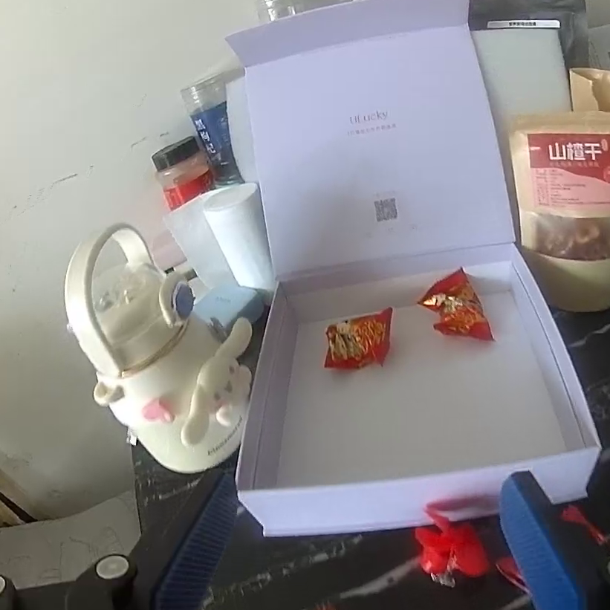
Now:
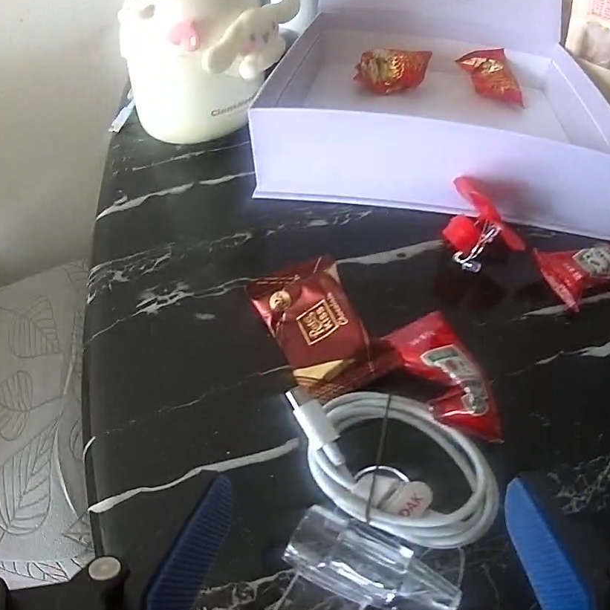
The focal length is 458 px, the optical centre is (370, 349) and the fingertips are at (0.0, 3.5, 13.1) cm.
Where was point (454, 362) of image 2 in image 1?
out of view
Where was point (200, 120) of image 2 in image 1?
[199, 460]
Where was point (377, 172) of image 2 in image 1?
[357, 514]
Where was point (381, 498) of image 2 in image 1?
out of view
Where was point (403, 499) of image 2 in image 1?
out of view
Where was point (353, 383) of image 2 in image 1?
out of view
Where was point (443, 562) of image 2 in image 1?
out of view
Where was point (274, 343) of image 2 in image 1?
out of view
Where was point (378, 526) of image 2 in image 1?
out of view
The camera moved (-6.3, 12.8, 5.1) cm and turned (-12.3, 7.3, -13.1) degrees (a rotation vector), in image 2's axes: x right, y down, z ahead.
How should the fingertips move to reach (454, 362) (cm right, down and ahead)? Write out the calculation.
Match in image 1: out of view, so can't triangulate
Depth ≈ 17.1 cm
Right of the camera = (x − centre x) × depth ÷ focal length = (454 − 370) × 17.1 ÷ 458 = 3.1 cm
Down from the camera = (y − centre y) × depth ÷ focal length = (362 − 349) × 17.1 ÷ 458 = 0.5 cm
Offset = (right, down, depth) − fingertips = (3.1, 0.5, 17.1) − (0.0, 3.5, 13.1) = (3.1, -3.0, 4.0) cm
Between the fingers? no
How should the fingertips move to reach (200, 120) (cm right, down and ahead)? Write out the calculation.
Match in image 1: (199, 460)
Lens distortion: too large to triangulate
Depth ≈ 25.5 cm
Right of the camera ≈ -11.0 cm
Down from the camera ≈ -14.8 cm
Offset = (right, down, depth) − fingertips = (-11.0, -14.8, 25.5) − (0.0, 3.5, 13.1) = (-11.0, -18.3, 12.4) cm
Between the fingers? no
